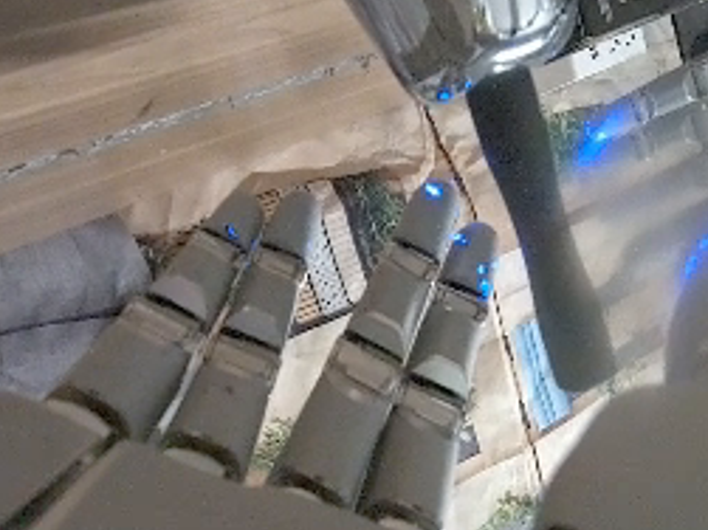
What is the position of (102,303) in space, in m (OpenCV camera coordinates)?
(-0.209, 0.031, 0.523)

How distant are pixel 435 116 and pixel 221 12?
1.707ft

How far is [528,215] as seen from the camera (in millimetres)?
152

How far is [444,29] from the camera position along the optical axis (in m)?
0.137

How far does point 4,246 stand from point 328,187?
11.33 inches

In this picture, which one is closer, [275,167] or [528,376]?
[275,167]

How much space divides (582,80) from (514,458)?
0.423m

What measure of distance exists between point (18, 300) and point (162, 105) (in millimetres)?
301

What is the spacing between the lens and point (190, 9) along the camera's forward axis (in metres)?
0.186

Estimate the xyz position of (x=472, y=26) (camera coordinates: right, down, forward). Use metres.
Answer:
(0.024, -0.045, 0.135)

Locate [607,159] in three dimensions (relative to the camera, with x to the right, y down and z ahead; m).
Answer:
(0.137, -0.051, 0.350)

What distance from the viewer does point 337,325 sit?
1.973 ft

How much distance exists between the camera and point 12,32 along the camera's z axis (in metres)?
0.150

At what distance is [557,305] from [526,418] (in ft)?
1.895

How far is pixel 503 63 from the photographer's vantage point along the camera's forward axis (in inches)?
5.52

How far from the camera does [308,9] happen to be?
23.3cm

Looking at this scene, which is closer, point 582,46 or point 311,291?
point 582,46

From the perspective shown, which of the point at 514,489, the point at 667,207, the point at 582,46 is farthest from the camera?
the point at 514,489

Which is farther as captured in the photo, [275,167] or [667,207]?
[275,167]

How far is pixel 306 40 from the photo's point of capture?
269 mm

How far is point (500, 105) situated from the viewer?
14.7cm

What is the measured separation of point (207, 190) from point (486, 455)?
383 mm

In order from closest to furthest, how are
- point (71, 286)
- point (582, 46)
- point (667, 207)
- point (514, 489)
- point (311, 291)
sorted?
point (582, 46) < point (667, 207) < point (71, 286) < point (311, 291) < point (514, 489)
